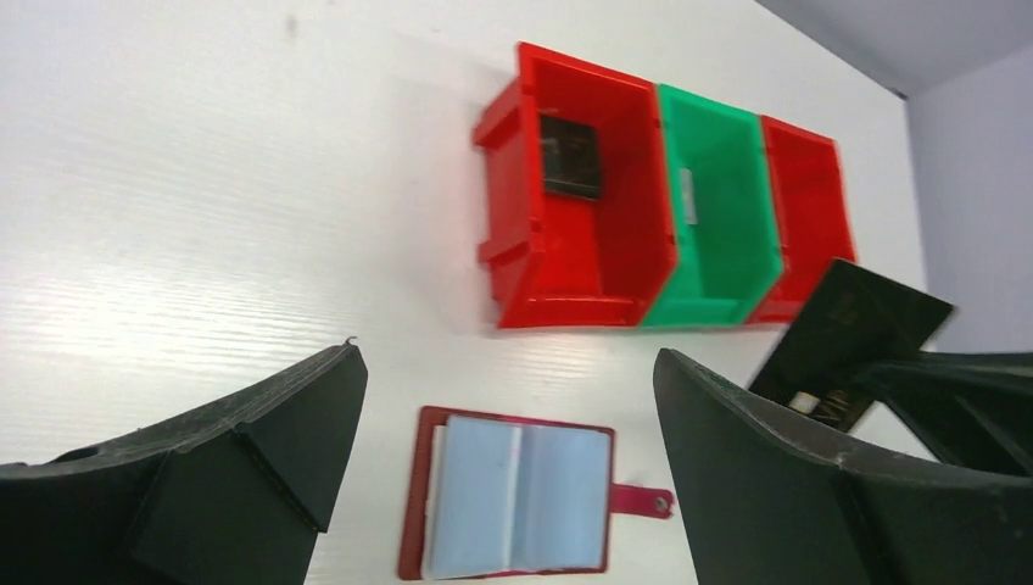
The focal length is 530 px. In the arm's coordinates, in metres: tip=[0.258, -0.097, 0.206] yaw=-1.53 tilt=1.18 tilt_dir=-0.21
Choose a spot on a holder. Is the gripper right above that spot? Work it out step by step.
Holder: at (518, 494)
Spot straight below the gripper: (350, 387)
Error right in the image: about 0.116 m
Error up in the image: about -0.069 m
Image right, in the arm's axes = (cos(yaw), sin(yaw)) = (cos(-1.53), sin(-1.53)) = (0.041, -0.999)
Image up, in the arm's axes = (-sin(yaw), cos(yaw)) = (0.999, 0.041)
Move = error right * image right + error up * image up = 0.116 * (0.041, -0.999) + (-0.069) * (0.999, 0.041) = (-0.064, -0.119) m
New position = tip + move = (0.258, -0.097) + (-0.064, -0.119) = (0.194, -0.216) m
Length of the move = sqrt((-0.064)^2 + (-0.119)^2) = 0.135 m
Lined up (within 0.02 m)? 0.135 >= 0.02, so no
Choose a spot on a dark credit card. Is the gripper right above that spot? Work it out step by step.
Dark credit card: at (853, 341)
Spot straight below the gripper: (350, 387)
Error right in the image: about 0.185 m
Error up in the image: about 0.017 m
Image right, in the arm's axes = (cos(yaw), sin(yaw)) = (cos(-1.53), sin(-1.53)) = (0.041, -0.999)
Image up, in the arm's axes = (-sin(yaw), cos(yaw)) = (0.999, 0.041)
Move = error right * image right + error up * image up = 0.185 * (0.041, -0.999) + 0.017 * (0.999, 0.041) = (0.025, -0.184) m
New position = tip + move = (0.258, -0.097) + (0.025, -0.184) = (0.283, -0.281) m
Length of the move = sqrt(0.025^2 + (-0.184)^2) = 0.186 m
Lined up (within 0.02 m)? 0.186 >= 0.02, so no
